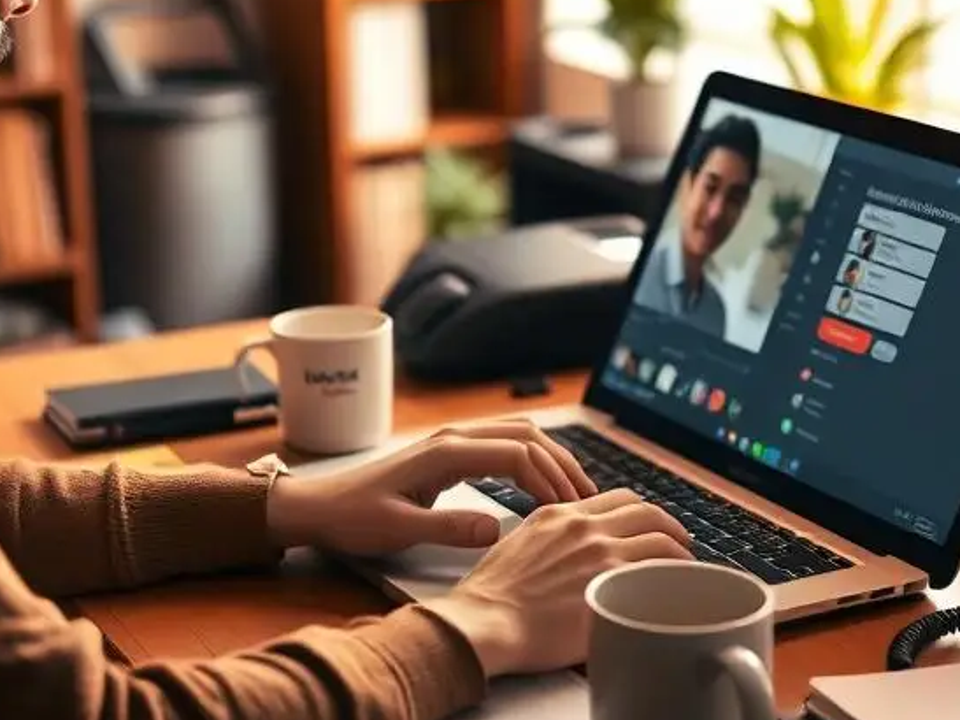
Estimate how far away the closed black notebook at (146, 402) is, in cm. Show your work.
Opposite edges: (46, 423), (277, 393)
Actual size ≈ 18.6 cm
Size in pixels = √((277 - 46)² + (423 - 393)²) = 233 px
Focal length ≈ 2170 px
Depth = focal length · actual size / size in pixels = 2170 · 18.6 / 233 = 173.2 cm
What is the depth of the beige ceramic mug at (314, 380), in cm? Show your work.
Opposite edges: (234, 362), (394, 362)
Actual size ≈ 11.9 cm
Size in pixels = 394 - 234 = 160 px
Depth = focal length · actual size / size in pixels = 2170 · 11.9 / 160 = 161.4 cm
